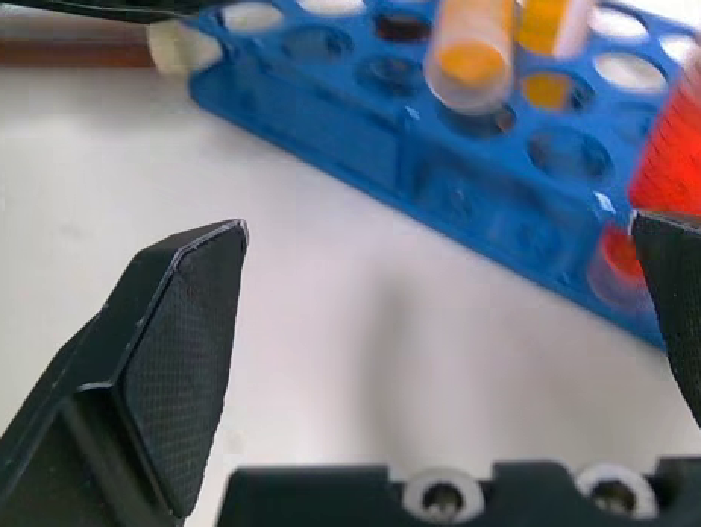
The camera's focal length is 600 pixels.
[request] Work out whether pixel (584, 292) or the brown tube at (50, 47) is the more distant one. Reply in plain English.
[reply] I think the brown tube at (50, 47).
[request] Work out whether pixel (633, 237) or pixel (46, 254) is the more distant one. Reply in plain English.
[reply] I think pixel (46, 254).
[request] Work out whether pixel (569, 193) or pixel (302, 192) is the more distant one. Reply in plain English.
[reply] I think pixel (302, 192).
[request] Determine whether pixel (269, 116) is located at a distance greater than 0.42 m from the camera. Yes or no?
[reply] No.
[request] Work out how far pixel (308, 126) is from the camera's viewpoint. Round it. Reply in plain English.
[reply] Estimated at 0.22 m.
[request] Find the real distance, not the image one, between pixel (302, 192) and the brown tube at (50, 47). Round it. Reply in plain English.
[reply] Around 0.14 m.
